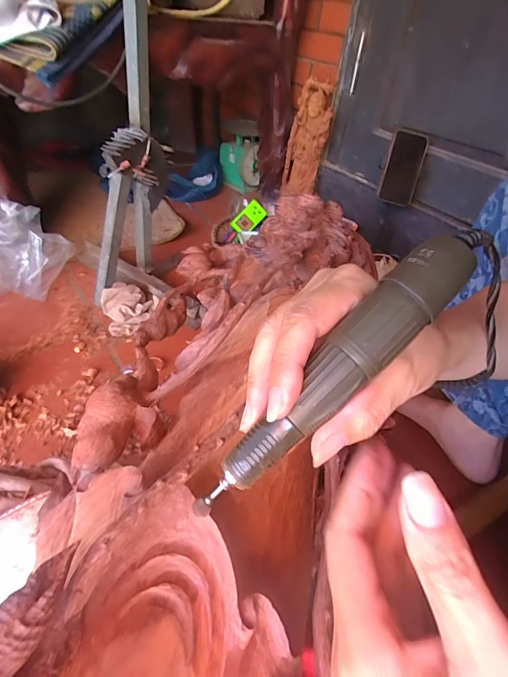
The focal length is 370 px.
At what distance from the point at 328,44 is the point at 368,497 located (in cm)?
102.9

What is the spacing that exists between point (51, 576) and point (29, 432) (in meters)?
0.467

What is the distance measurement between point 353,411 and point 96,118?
4.747ft

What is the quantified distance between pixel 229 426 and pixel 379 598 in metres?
0.101

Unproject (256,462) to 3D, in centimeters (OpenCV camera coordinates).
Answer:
(0.1, 5.0, 16.3)

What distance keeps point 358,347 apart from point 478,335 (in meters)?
0.144

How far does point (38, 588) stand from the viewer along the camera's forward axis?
0.150 m

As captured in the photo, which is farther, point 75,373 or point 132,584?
point 75,373

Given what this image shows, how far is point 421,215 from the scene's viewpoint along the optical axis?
0.865 metres

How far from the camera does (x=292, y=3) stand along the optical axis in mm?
722

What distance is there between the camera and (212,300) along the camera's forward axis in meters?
0.453

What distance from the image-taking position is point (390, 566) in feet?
0.614

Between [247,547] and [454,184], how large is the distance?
848mm

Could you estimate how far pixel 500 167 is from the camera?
716 mm

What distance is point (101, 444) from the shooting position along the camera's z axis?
28.1 cm

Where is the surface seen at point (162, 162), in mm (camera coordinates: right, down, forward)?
(-157, -305, 603)

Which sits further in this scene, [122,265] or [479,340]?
[122,265]

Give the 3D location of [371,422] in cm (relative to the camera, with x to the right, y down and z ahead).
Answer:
(5.0, 3.4, 16.5)

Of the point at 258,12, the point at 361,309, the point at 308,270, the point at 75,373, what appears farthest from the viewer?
the point at 258,12

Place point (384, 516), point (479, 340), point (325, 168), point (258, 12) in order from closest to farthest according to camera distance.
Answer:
point (384, 516) → point (479, 340) → point (258, 12) → point (325, 168)

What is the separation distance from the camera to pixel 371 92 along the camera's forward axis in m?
0.847

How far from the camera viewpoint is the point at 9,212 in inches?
29.32

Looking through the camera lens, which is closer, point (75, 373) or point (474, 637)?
point (474, 637)
